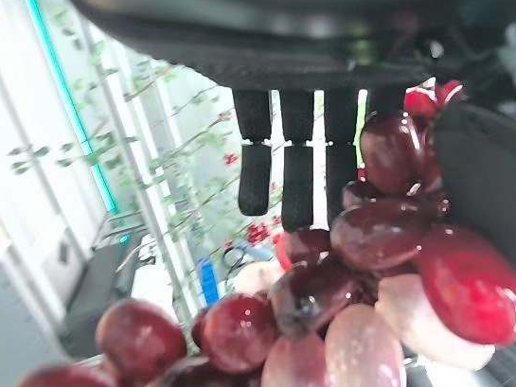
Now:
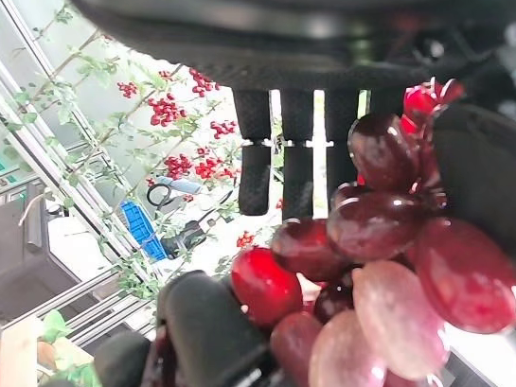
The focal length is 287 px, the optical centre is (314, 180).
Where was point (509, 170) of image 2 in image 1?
on the gripper
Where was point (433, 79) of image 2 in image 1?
on the gripper
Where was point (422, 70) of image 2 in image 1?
on the gripper
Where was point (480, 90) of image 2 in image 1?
on the gripper
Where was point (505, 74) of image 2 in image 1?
on the gripper
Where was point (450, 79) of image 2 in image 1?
on the gripper
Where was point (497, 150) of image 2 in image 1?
on the gripper
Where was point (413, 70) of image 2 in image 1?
on the gripper
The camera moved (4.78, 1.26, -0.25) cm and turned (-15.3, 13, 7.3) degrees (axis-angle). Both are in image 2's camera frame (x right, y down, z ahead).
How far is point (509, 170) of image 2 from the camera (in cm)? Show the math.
Same point in image 1: it moves with the camera, so can't triangulate
Estimated depth ≈ 6.5 cm
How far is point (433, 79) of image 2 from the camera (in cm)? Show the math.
Same point in image 1: it moves with the camera, so can't triangulate
Estimated depth ≈ 7.1 cm
